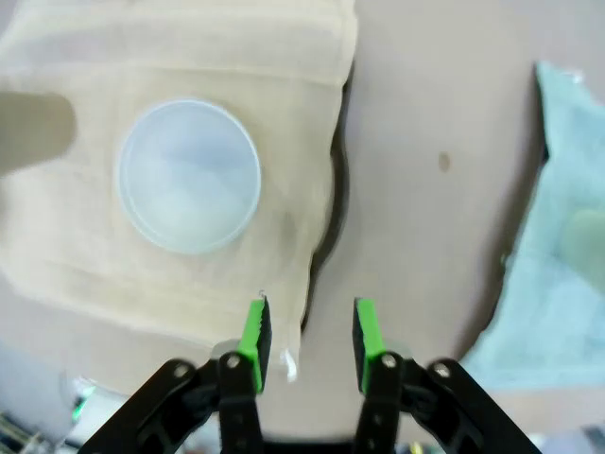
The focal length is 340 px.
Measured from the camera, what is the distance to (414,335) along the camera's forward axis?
1.099 feet

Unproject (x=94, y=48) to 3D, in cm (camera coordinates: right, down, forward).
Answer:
(-20.8, -18.0, 25.4)

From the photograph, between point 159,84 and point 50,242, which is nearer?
point 159,84

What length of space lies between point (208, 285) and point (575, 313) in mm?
416

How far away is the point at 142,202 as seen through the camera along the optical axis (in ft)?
0.980

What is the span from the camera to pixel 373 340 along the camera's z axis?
0.122 m

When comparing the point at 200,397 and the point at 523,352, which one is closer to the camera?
the point at 200,397

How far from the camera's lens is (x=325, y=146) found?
0.887ft

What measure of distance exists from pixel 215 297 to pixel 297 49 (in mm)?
234

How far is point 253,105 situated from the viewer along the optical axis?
0.877 feet

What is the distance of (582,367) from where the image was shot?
1.086 ft

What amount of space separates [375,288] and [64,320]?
387 mm

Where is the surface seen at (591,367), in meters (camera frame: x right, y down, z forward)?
(0.394, 0.185, 0.331)

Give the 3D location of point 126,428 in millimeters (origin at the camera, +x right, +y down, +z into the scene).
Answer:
(-52, 55, 77)

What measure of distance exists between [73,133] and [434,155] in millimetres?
347

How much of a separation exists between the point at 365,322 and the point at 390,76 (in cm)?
21.5

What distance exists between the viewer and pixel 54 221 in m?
0.312

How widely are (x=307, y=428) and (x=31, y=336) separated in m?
0.420

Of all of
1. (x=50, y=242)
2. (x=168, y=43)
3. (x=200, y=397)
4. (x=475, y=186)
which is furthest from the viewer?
(x=50, y=242)

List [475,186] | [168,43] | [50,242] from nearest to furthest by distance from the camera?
[168,43] → [475,186] → [50,242]

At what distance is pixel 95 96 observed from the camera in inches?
10.58

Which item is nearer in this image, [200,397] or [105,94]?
[200,397]

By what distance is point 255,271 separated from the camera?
314mm
